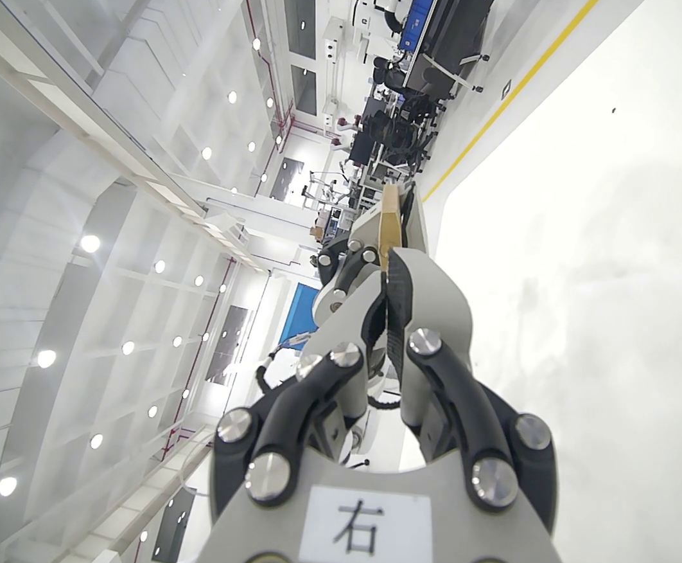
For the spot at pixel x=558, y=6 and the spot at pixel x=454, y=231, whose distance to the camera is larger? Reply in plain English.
The spot at pixel x=558, y=6 is deeper.

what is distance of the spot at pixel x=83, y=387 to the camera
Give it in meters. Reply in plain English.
Looks like 3.85 metres.

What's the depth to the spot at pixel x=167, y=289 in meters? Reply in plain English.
5.11 metres.

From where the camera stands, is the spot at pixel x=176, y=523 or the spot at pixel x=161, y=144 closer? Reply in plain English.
The spot at pixel x=161, y=144 is nearer the lens.

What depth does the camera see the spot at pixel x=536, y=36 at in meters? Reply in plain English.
The depth is 1.85 metres.

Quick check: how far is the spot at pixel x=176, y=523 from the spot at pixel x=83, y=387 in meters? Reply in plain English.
I get 2.87 metres.

